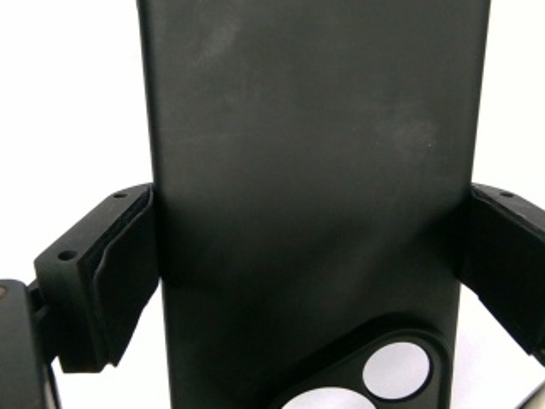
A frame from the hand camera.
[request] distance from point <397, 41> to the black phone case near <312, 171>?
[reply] In the real scene, point <397, 41> and the black phone case near <312, 171> are separated by 3.2 cm, point to point.
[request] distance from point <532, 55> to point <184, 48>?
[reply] In the real scene, point <532, 55> and point <184, 48> are separated by 14.8 cm, point to point.
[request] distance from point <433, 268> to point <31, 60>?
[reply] In the real scene, point <433, 268> and point <31, 60> are separated by 16.8 cm, point to point.
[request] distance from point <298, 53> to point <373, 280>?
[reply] In the real scene, point <298, 53> and point <373, 280> are separated by 5.4 cm, point to point.
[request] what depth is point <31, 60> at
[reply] Along the camera's viewing axis, point <31, 60> is 15.2 cm out.
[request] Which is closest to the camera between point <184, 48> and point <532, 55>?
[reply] Of point <184, 48> and point <532, 55>, the camera is closer to point <184, 48>.
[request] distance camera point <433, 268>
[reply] Point <433, 268> is at a depth of 8.8 cm.
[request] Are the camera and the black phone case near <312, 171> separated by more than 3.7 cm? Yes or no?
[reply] yes
